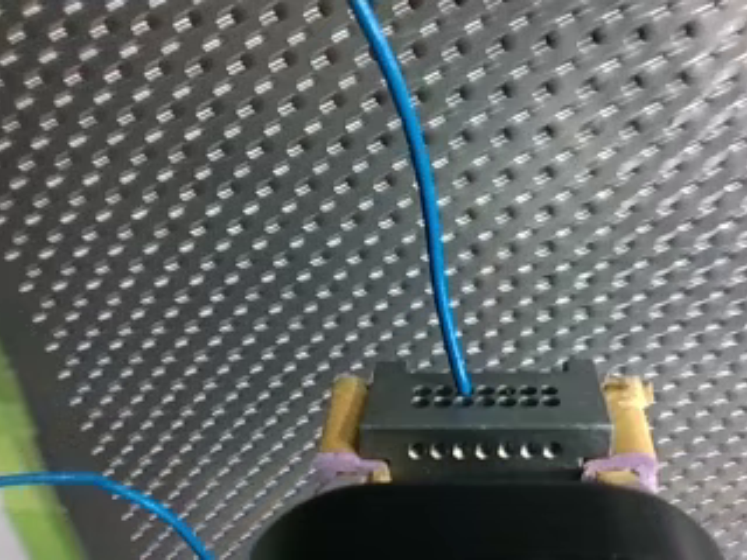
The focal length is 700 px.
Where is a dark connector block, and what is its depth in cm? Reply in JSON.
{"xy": [484, 439], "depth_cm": 11.4}
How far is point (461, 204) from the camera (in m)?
0.354
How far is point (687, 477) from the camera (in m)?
0.440
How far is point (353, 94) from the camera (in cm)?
32.9
